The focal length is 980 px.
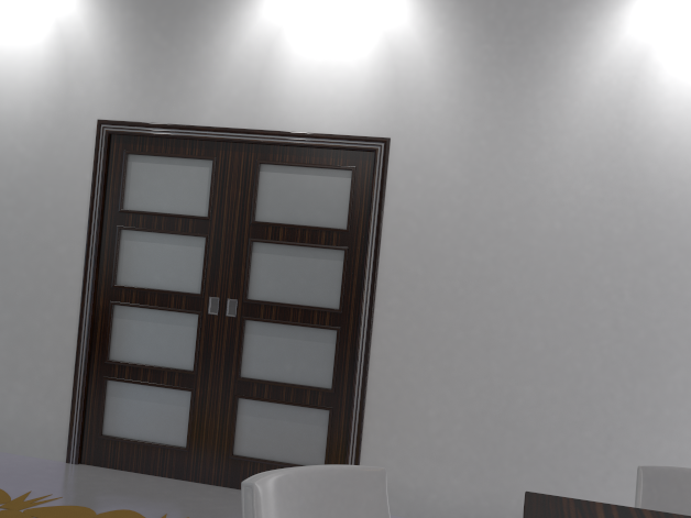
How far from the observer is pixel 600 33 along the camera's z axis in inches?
204

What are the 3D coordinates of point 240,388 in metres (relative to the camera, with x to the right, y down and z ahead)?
(-0.60, 0.74, 5.57)

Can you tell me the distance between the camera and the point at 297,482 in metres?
2.71

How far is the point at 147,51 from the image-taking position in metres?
5.67

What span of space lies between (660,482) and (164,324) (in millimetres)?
3178

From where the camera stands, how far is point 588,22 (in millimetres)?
5201

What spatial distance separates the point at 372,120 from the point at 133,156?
145 cm

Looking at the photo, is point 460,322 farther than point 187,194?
No

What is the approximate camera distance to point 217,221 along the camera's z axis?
560 cm

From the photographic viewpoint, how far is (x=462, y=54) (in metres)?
5.33

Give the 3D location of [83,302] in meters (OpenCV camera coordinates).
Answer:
(-1.56, 0.26, 5.73)

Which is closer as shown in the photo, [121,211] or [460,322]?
[460,322]

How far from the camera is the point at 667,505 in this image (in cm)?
332

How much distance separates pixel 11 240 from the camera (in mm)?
5834

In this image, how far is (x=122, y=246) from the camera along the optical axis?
226 inches

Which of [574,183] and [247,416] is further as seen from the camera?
[247,416]

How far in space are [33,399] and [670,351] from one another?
3628 millimetres

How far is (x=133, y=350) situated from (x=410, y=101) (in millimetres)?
2163

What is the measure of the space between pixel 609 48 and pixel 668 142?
58cm

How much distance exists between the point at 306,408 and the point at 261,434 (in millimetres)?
309

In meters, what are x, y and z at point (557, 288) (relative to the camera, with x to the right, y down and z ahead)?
(1.11, 0.16, 5.22)
